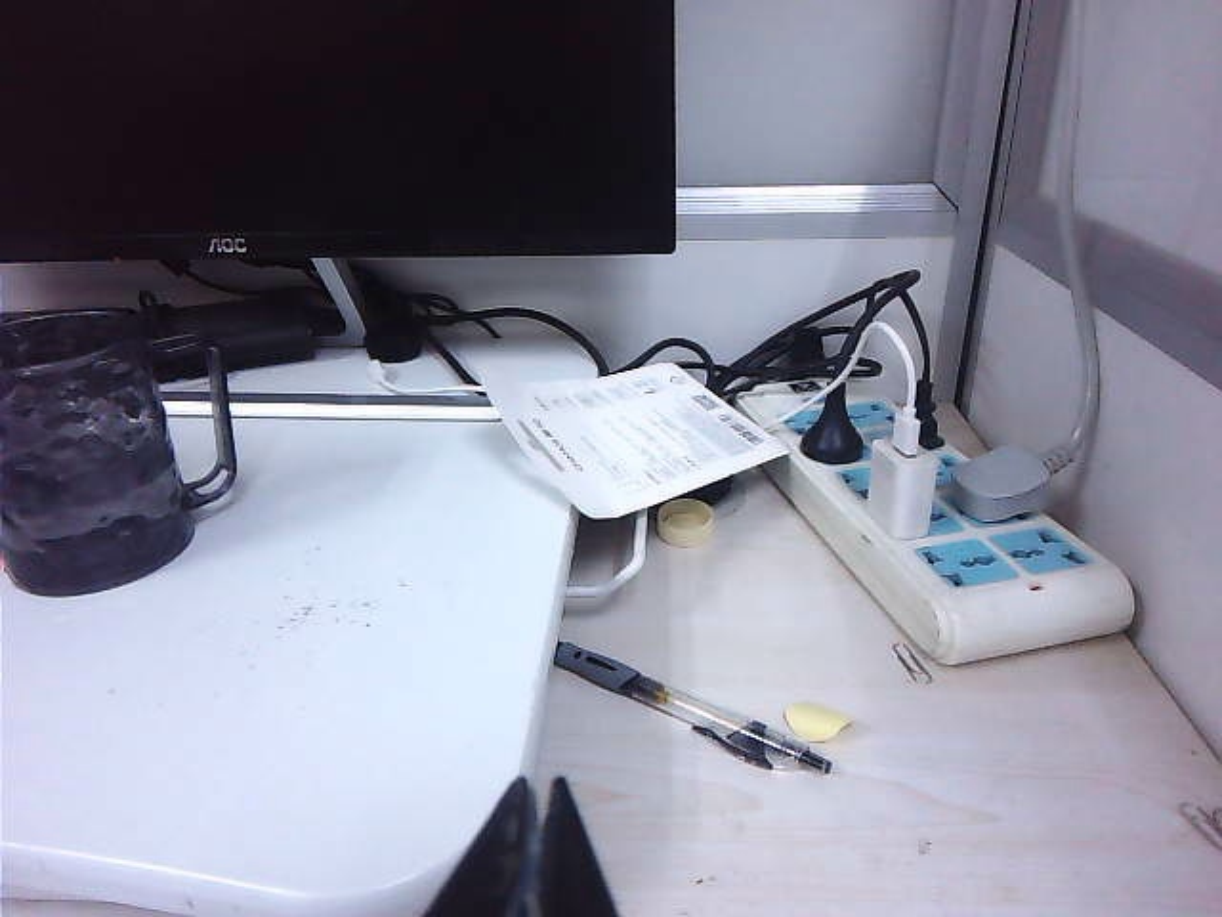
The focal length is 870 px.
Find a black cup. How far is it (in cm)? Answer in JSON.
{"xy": [96, 497], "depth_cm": 34.7}
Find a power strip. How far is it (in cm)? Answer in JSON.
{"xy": [978, 591], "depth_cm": 39.3}
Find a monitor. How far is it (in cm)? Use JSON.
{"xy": [193, 128], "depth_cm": 49.8}
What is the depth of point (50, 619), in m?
0.340
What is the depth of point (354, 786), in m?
0.263
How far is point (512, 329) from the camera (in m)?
0.649
